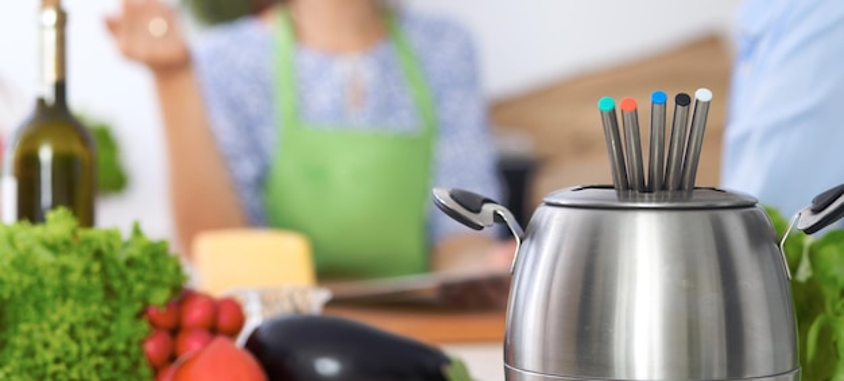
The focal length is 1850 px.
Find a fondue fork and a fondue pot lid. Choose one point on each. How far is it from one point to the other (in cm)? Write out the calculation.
Fondue fork: pixel (696, 137), depth ≈ 121.9 cm
Fondue pot lid: pixel (646, 199), depth ≈ 121.6 cm
Gap in the image plane ≈ 5.3 cm
Depth gap = 121.9 - 121.6 = 0.3 cm
Total distance = √(gap in the image plane² + depth gap²) = √(5.3² + 0.3²) = 5.3 cm
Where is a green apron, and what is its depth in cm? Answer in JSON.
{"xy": [351, 178], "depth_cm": 275.6}
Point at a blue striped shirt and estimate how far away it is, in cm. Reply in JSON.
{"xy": [329, 104], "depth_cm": 280.1}
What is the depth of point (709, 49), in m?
3.006
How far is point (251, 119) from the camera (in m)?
2.794
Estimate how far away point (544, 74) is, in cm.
292.6
